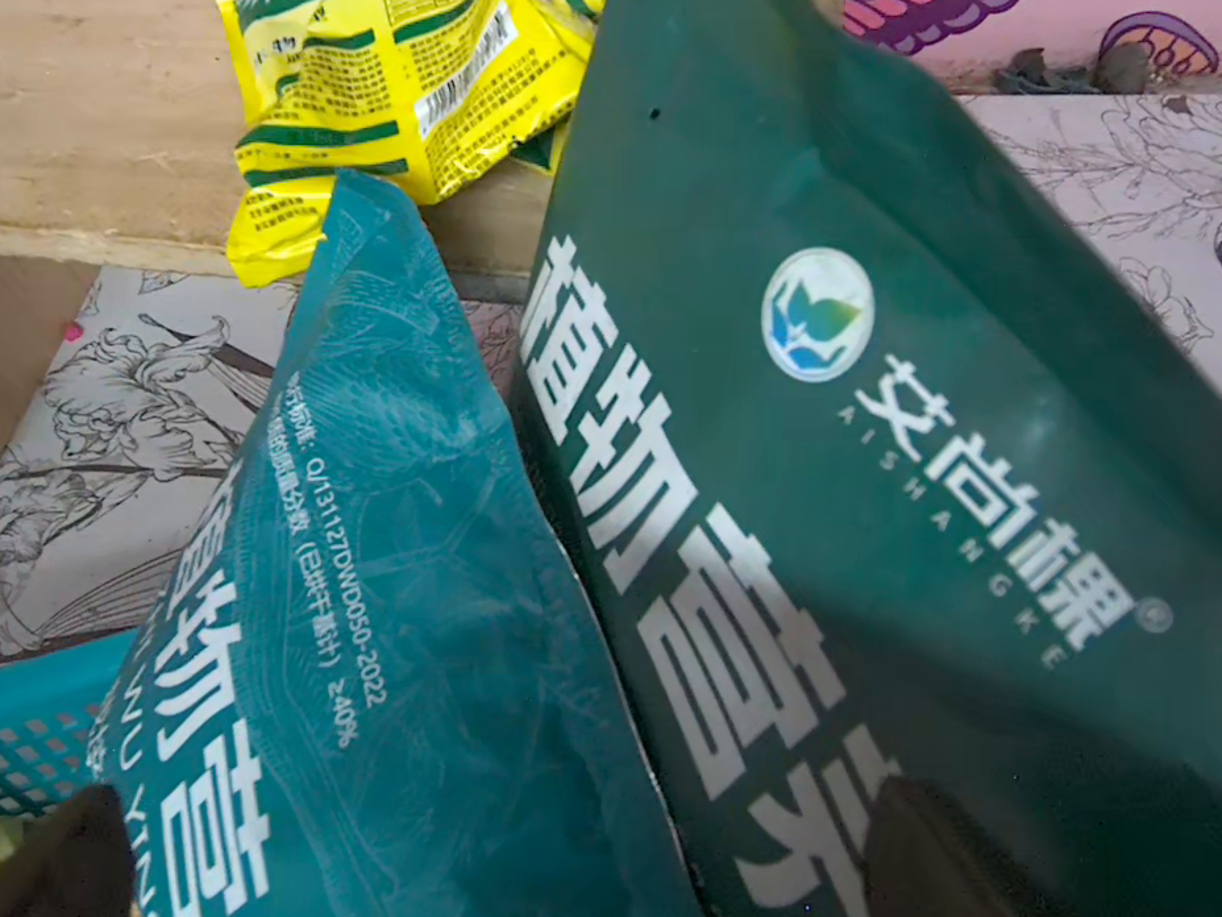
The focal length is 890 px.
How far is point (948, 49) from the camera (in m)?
0.58
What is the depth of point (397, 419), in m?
0.20
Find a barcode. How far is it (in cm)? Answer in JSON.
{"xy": [437, 107], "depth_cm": 23.7}
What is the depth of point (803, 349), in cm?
13.5
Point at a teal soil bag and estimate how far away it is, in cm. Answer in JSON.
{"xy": [946, 552], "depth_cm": 11.5}
